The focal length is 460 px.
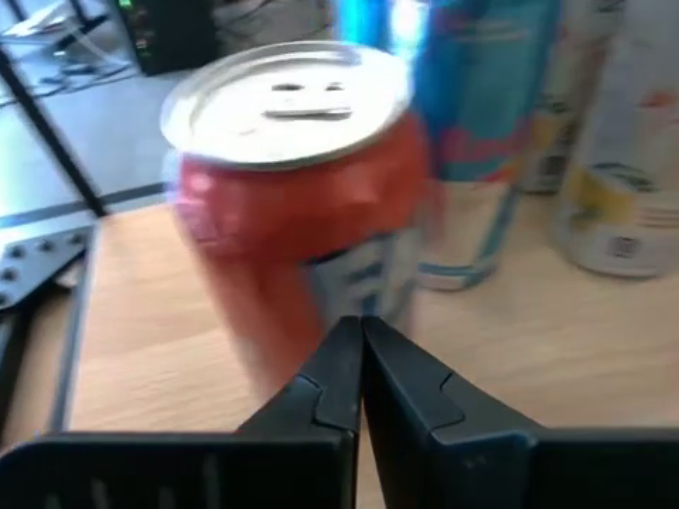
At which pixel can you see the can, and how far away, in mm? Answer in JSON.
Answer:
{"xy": [294, 212], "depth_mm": 95}

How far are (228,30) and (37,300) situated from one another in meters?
3.003

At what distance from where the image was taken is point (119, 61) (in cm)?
269.6

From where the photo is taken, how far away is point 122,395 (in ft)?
0.627

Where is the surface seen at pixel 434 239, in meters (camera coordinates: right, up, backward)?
(0.039, 0.006, -0.190)

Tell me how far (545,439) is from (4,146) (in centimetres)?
275.5

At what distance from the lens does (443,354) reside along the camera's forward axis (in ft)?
0.632

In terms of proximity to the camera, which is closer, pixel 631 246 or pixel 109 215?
pixel 631 246

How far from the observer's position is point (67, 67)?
2.710 meters

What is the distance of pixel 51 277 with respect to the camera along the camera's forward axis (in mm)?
273

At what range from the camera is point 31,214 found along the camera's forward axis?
1.781m

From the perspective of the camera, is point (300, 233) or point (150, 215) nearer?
point (300, 233)

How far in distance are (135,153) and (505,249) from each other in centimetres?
209.7

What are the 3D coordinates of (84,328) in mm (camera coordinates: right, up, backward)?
(-125, -36, -217)

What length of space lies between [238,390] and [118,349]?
0.064 meters

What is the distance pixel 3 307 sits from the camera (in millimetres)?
256

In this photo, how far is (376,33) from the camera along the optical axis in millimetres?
170

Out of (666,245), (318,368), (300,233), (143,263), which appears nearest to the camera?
(318,368)
